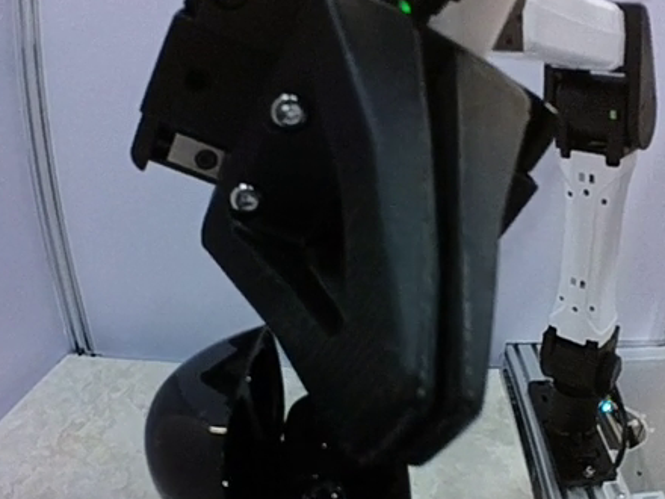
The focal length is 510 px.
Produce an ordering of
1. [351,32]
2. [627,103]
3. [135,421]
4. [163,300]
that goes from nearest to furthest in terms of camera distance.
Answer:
[351,32]
[627,103]
[135,421]
[163,300]

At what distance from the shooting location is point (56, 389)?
68.9 centimetres

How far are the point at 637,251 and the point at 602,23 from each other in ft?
1.556

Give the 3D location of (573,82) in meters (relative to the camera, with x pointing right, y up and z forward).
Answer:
(0.204, 0.144, 0.391)

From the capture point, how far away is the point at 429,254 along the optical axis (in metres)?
0.062

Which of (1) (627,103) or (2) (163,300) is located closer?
(1) (627,103)

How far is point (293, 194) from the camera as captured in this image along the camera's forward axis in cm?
9.7

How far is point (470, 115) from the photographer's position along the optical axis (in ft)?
0.285

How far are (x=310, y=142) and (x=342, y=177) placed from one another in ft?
0.081

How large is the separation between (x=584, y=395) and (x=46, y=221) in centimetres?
83.3

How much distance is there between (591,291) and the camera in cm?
44.9

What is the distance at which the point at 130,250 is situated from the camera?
792 millimetres

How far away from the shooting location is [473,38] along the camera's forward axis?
11.4cm

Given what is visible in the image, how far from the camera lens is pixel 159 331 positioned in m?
0.830

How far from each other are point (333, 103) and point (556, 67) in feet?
1.327

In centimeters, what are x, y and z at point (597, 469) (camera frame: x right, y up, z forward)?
(28.6, -23.4, 46.8)

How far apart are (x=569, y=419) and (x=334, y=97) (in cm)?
56.4

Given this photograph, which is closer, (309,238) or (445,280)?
(445,280)

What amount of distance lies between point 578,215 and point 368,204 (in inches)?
16.96

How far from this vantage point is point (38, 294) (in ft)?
2.489

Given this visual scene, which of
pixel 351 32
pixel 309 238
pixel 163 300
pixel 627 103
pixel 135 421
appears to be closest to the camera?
pixel 351 32

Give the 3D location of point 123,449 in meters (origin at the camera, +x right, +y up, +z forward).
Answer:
(-0.258, -0.243, 0.563)

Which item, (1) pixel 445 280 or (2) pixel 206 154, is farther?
(2) pixel 206 154
